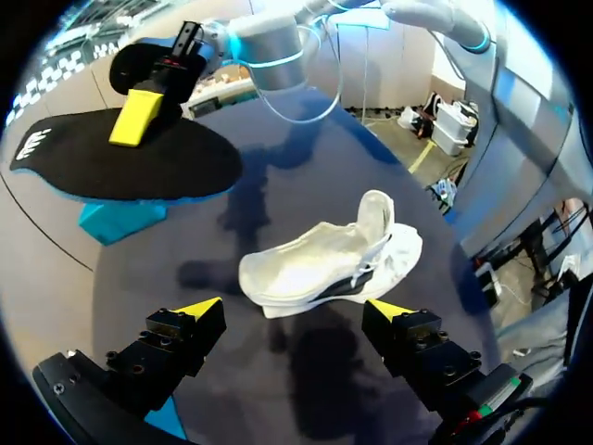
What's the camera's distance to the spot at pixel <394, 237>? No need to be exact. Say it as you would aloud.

Twenty-six centimetres

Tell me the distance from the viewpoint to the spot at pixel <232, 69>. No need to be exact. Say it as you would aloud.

One hundred thirty centimetres

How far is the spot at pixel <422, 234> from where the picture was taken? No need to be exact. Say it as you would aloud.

Thirty-four centimetres

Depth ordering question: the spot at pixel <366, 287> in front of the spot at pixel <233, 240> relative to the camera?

Yep

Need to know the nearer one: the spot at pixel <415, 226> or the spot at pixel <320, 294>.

The spot at pixel <320, 294>

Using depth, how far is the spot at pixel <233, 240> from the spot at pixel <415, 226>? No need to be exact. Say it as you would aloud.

Thirty-seven centimetres

